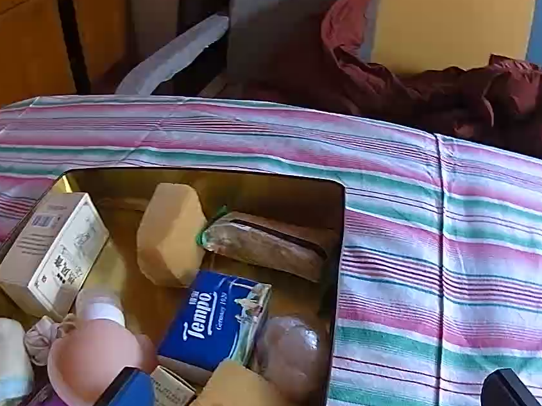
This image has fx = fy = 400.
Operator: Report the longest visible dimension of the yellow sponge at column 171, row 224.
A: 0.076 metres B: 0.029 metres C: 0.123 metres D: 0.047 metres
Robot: A
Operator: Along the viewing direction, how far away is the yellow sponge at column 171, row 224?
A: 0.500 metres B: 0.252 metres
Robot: B
